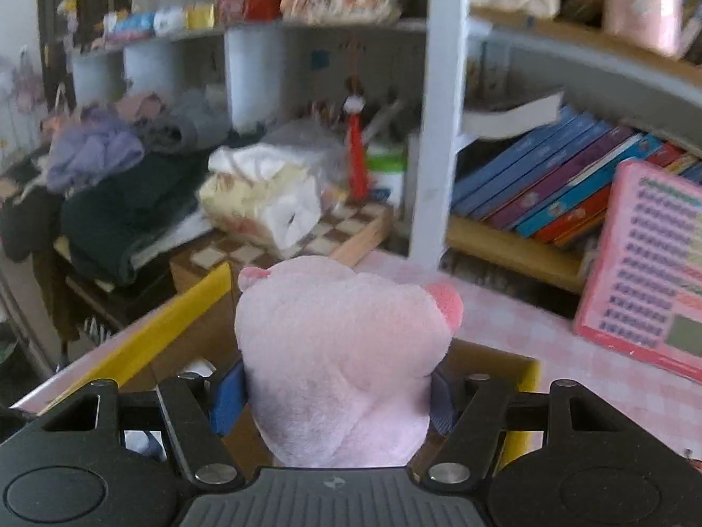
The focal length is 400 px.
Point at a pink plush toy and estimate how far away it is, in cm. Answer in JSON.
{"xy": [340, 357], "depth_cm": 10.6}
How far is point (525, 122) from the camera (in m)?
0.402
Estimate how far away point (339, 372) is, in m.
0.105
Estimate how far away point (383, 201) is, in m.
0.573
